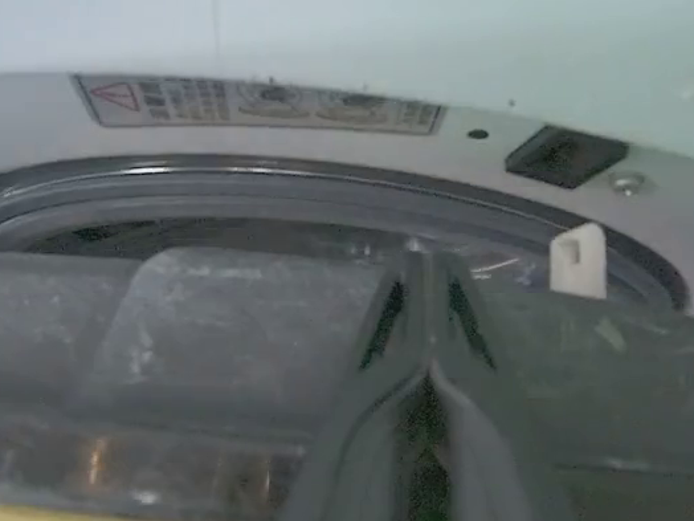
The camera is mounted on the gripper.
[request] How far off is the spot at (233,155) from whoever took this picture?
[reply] 0.176 m, roughly.
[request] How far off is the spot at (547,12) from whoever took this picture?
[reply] 0.083 m, roughly.
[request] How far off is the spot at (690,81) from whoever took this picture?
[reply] 0.092 m, roughly.
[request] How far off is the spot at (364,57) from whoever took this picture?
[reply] 0.096 m, roughly.
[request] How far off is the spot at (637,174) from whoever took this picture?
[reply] 0.158 m, roughly.
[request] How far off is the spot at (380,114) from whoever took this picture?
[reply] 0.144 m, roughly.
